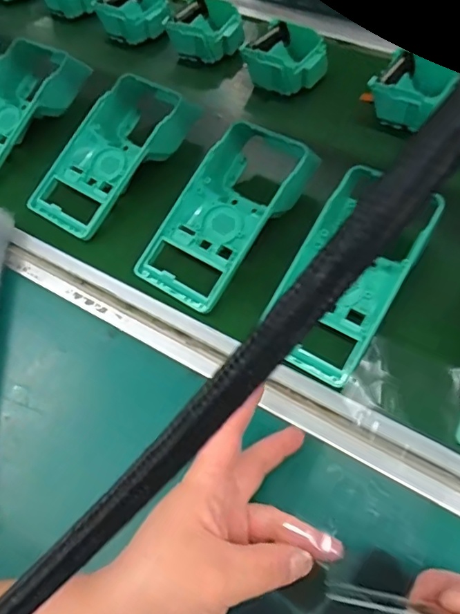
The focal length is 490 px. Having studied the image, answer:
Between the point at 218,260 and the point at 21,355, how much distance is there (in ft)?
0.583

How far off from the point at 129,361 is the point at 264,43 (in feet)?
1.272

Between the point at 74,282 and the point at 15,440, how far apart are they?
0.458ft

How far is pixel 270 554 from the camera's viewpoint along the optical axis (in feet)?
0.807

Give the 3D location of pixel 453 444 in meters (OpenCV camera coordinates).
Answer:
(0.149, 0.092, 0.329)

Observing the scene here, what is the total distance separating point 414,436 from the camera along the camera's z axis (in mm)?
337

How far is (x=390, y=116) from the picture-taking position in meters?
0.501

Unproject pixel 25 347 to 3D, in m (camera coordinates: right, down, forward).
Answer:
(-0.165, 0.033, 0.399)

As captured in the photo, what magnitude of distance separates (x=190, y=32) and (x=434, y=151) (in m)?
0.306

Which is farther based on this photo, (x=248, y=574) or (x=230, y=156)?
(x=230, y=156)

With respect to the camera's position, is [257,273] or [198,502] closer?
[198,502]

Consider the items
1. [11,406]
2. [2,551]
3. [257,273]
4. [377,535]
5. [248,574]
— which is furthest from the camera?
[257,273]

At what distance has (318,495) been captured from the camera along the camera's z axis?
30.8 cm

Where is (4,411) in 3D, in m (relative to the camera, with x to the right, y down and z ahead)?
(-0.171, 0.079, 0.373)

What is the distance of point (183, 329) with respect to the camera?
1.302 ft

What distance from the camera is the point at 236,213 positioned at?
440 mm

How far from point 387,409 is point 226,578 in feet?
0.556

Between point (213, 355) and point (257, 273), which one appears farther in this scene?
point (257, 273)

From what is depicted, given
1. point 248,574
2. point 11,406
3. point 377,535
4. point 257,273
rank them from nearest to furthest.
point 248,574 < point 377,535 < point 11,406 < point 257,273

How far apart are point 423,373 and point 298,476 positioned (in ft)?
0.399

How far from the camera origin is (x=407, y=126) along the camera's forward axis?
500mm

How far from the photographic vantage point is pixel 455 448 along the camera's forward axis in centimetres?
32.8

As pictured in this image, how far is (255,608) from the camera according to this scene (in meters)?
0.279
